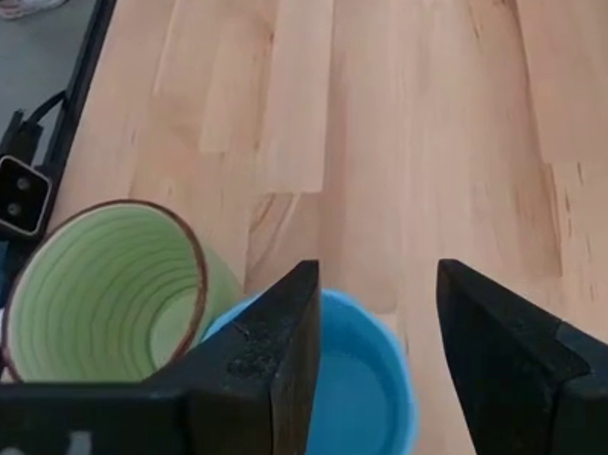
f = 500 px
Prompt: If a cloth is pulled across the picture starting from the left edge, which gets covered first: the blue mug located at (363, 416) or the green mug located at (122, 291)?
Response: The green mug.

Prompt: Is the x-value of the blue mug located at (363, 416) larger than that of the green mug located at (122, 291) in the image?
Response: Yes.

